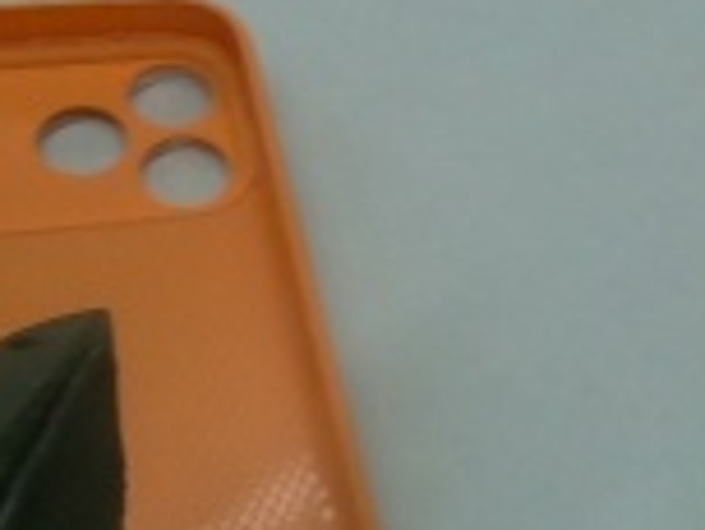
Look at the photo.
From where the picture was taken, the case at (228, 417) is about 16.2 centimetres away.
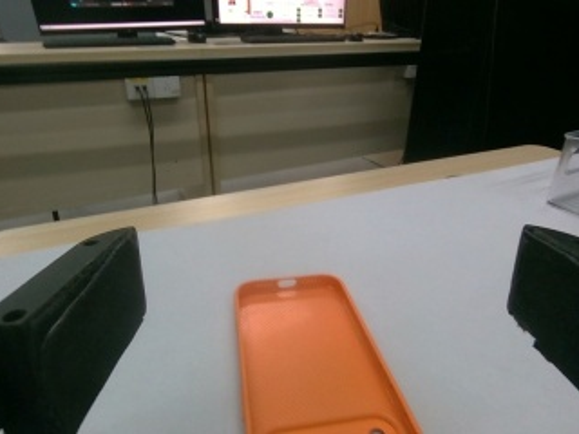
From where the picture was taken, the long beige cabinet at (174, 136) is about 141.1 centimetres away.
